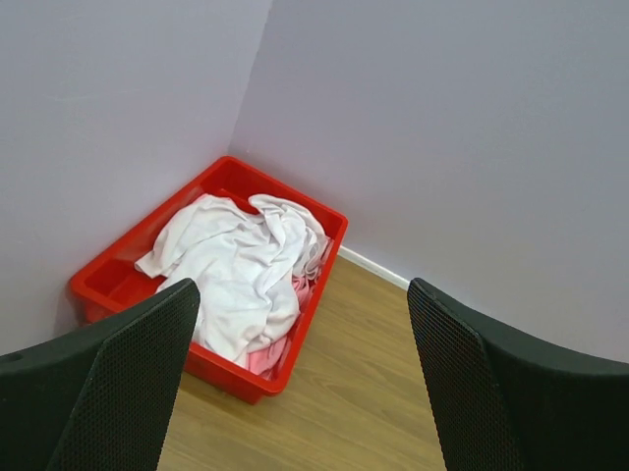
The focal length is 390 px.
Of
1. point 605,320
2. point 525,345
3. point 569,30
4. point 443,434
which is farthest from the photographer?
point 605,320

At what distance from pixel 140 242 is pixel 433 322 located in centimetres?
54.5

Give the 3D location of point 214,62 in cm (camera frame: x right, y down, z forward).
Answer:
(-14.7, -25.7, 55.1)

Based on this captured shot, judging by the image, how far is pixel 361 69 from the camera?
657 mm

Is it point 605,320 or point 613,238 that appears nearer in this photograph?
point 613,238

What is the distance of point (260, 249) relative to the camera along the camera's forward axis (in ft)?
2.260

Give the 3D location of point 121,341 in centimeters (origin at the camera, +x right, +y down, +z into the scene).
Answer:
(-4.7, 2.5, 9.2)

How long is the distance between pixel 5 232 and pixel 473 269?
77.5 centimetres

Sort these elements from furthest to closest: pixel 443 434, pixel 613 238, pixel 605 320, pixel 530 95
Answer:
1. pixel 605 320
2. pixel 613 238
3. pixel 530 95
4. pixel 443 434

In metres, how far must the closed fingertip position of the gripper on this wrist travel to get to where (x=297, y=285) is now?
0.526

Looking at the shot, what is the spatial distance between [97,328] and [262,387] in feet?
1.294

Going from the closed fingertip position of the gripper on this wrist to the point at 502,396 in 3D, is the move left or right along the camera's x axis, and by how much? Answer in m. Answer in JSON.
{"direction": "right", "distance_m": 0.043}

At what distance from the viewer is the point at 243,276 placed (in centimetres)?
64.5

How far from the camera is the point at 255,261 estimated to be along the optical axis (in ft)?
2.213

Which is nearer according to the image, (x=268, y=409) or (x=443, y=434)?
(x=443, y=434)

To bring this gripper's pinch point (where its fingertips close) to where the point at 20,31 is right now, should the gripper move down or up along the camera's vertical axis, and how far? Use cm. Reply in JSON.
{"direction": "up", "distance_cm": 16.0}

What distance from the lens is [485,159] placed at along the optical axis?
2.245ft

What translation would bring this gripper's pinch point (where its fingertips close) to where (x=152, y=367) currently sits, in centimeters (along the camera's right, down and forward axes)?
(-4.1, 1.8, -4.0)

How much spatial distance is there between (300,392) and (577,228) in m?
0.583

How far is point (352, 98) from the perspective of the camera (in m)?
0.688

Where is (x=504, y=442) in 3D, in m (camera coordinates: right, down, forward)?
(0.037, 0.040, 0.075)

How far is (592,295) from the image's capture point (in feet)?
2.540

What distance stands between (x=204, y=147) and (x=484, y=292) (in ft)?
2.131

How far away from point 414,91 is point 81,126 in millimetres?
509

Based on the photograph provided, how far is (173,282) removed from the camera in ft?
1.921

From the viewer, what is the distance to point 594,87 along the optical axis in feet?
1.919
